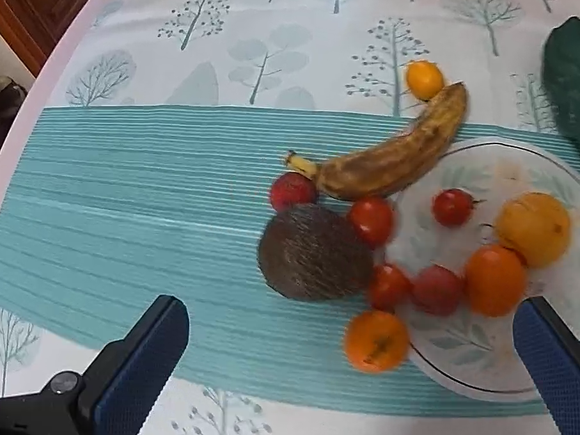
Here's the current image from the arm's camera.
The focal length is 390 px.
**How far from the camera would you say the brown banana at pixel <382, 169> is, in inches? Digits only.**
10.5

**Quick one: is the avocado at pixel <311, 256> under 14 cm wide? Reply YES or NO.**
YES.

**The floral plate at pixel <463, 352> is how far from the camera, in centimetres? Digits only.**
24.0

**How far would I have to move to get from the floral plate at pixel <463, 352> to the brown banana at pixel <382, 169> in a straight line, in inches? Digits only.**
5.4

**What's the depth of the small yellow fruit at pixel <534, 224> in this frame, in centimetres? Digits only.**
22.7

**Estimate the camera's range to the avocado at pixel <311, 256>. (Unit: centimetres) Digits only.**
21.9

